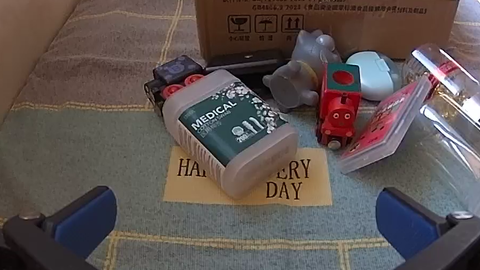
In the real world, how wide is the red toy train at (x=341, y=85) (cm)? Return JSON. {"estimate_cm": 2.9}
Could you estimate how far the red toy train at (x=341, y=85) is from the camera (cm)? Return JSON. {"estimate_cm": 29.0}
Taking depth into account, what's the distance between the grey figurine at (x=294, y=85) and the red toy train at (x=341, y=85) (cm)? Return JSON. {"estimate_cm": 3.9}
